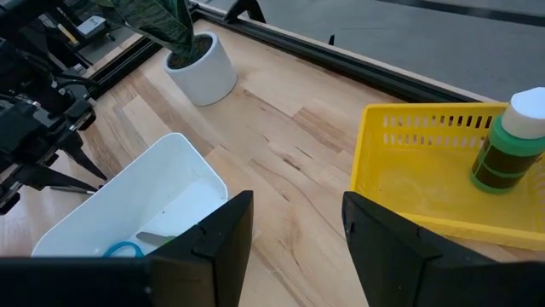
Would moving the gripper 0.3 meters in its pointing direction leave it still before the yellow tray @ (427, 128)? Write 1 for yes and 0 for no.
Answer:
0
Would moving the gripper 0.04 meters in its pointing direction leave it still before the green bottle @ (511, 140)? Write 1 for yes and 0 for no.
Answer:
1
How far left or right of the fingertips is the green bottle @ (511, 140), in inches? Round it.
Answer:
6 inches to the right, approximately.
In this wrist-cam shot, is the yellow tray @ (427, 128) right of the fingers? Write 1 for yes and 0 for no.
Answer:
1
